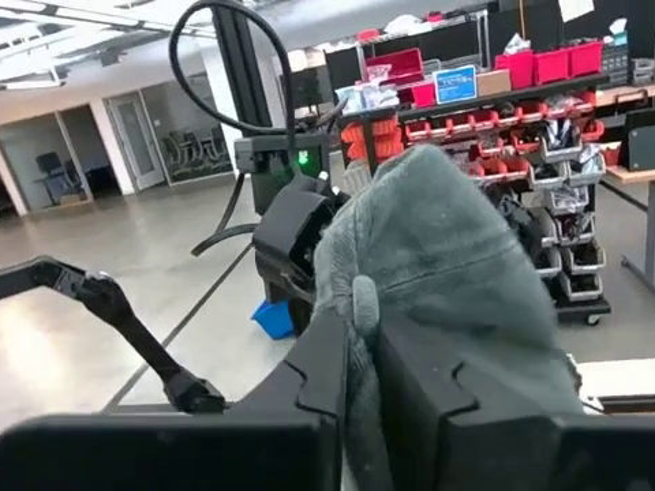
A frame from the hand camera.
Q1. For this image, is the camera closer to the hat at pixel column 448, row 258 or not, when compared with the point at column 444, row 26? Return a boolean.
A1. true

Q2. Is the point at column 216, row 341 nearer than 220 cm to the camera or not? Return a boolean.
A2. false

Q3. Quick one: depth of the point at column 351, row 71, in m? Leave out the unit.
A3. 4.495

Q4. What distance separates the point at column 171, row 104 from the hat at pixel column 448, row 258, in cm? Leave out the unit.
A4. 610.2

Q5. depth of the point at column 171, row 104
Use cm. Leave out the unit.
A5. 556.6

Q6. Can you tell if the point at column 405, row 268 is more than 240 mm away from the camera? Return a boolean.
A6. false

